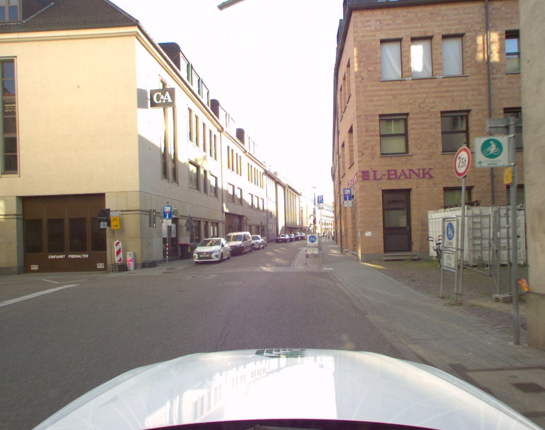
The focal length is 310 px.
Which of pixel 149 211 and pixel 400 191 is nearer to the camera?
pixel 400 191

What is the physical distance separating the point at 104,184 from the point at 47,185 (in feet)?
9.93

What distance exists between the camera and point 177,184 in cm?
2084

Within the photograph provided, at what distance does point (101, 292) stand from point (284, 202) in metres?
58.6

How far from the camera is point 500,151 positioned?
4.15 m

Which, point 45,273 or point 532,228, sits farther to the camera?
point 45,273

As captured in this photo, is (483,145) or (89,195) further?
(89,195)

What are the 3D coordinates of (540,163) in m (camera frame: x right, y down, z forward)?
(3.24, -0.61, 3.71)

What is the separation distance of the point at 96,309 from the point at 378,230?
1261 cm

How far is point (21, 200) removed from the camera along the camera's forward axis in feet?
55.3

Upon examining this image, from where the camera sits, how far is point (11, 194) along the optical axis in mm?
16478

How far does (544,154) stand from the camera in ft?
12.1

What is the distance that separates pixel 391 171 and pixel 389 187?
0.80m

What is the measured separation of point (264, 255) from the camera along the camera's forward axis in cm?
2074

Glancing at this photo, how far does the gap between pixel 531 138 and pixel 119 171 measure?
16669 millimetres

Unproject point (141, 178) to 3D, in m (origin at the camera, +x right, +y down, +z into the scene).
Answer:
(-6.85, -1.86, 16.31)

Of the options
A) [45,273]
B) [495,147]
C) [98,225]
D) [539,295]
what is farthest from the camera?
[45,273]

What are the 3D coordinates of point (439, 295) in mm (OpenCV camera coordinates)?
(3802, 1815, 6867)

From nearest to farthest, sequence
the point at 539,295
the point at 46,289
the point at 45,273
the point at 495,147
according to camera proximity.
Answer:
the point at 539,295, the point at 495,147, the point at 46,289, the point at 45,273

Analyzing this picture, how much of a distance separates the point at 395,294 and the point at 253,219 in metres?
36.2

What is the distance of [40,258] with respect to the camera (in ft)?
54.7

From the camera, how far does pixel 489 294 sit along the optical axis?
22.5ft

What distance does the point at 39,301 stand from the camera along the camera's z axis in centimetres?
812
